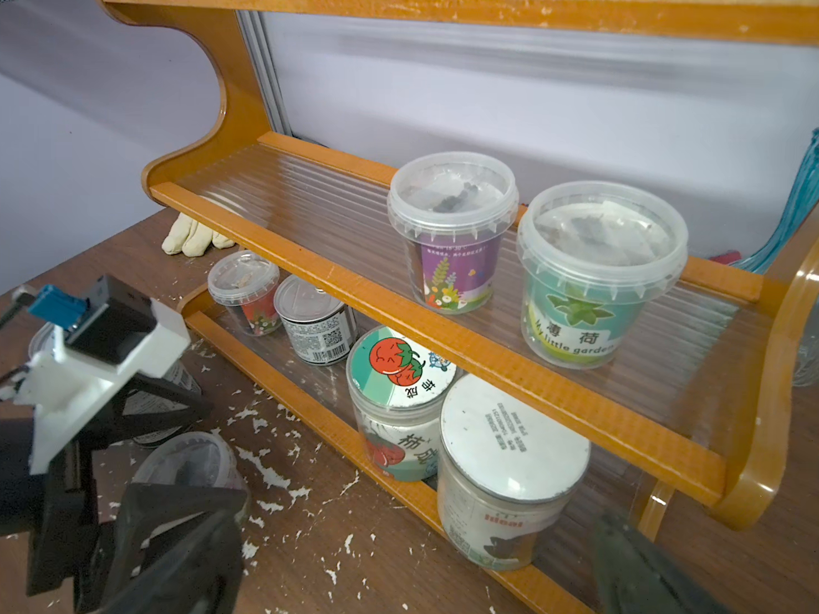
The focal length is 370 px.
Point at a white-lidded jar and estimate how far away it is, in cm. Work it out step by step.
Pixel: (455, 197)
Endpoints: (388, 210), (500, 245)
Apparent span = √((500 - 388)² + (245 - 210)²) = 117 px
Physical span ≈ 6.0 cm
Distance = focal length · physical span / apparent span = 370 · 6.0 / 117 = 19.0 cm
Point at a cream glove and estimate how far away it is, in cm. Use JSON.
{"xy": [189, 239], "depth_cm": 56.5}
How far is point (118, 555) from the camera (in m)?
0.184
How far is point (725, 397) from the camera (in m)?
0.178
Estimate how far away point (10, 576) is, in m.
0.293
